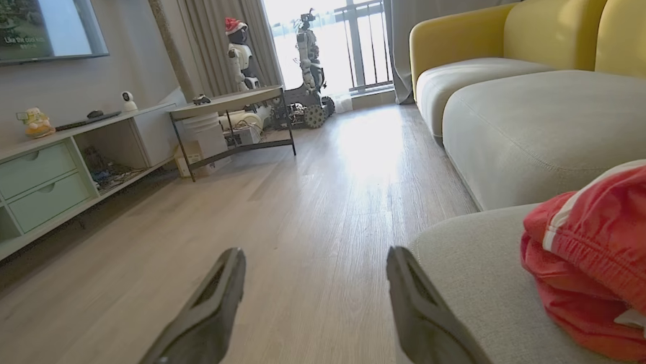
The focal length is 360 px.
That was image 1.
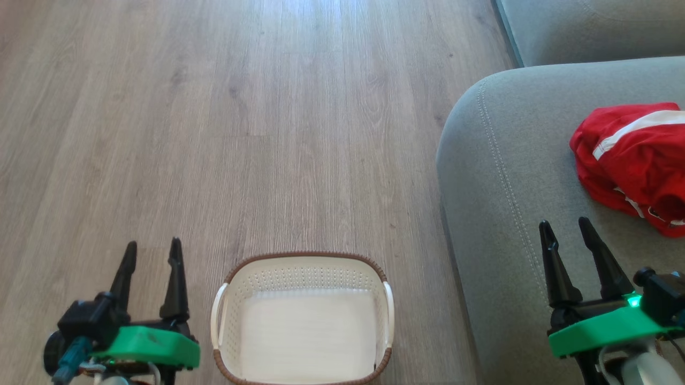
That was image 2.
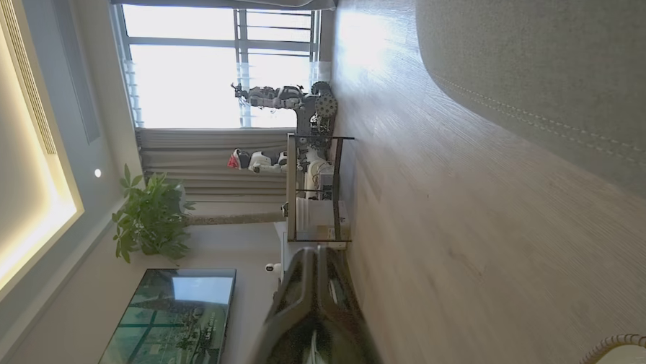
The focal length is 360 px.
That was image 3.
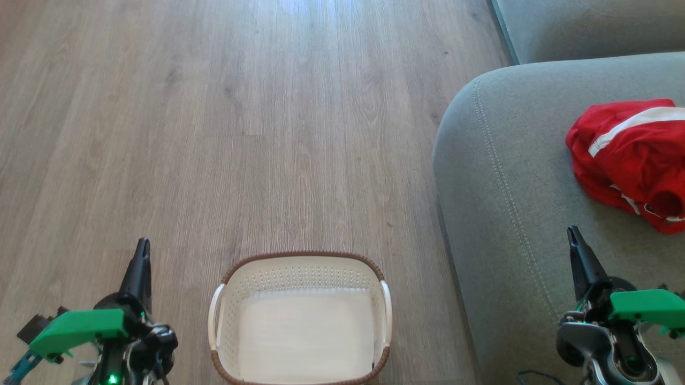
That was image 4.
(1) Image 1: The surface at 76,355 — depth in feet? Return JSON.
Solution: {"estimate_ft": 3}
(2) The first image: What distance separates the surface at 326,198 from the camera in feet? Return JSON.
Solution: {"estimate_ft": 5}
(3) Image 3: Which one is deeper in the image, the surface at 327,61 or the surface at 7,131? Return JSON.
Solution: {"estimate": "surface at 327,61"}
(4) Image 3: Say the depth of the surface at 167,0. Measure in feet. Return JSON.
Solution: {"estimate_ft": 12}
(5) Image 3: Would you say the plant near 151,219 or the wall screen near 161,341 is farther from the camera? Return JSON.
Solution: {"estimate": "plant"}
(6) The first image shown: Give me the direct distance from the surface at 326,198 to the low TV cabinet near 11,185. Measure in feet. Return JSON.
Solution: {"estimate_ft": 4}
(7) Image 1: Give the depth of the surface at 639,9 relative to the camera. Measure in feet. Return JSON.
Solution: {"estimate_ft": 4}
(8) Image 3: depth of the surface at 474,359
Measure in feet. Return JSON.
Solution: {"estimate_ft": 3}
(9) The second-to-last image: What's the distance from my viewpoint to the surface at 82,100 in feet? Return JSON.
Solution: {"estimate_ft": 12}
